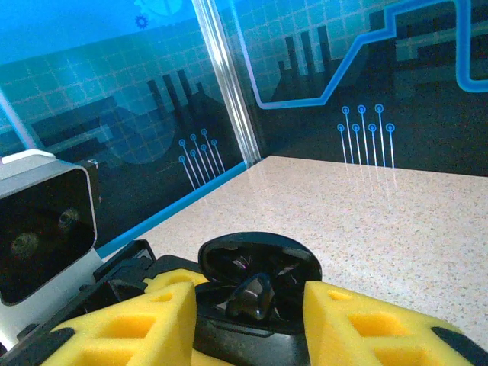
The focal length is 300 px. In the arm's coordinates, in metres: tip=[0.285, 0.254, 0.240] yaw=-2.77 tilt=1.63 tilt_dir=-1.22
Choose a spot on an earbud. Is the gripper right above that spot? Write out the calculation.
Earbud: at (255, 298)
Going straight down, the gripper lands at: (251, 300)
Offset right in the image ≈ 0.001 m
Offset up in the image ≈ 0.001 m
Image right, in the arm's axes = (cos(yaw), sin(yaw)) = (cos(-2.77), sin(-2.77)) = (-0.932, -0.363)
Image up, in the arm's axes = (-sin(yaw), cos(yaw)) = (0.363, -0.932)
Move = offset right · image right + offset up · image up = 0.001 · (-0.932, -0.363) + 0.001 · (0.363, -0.932) = (-0.001, -0.001) m
Goal = tip + move = (0.285, 0.254) + (-0.001, -0.001) = (0.284, 0.253) m
Length of the move = √((-0.001)² + (-0.001)²) = 0.001 m
Lined up (within 0.02 m)? 0.001 < 0.02, so yes
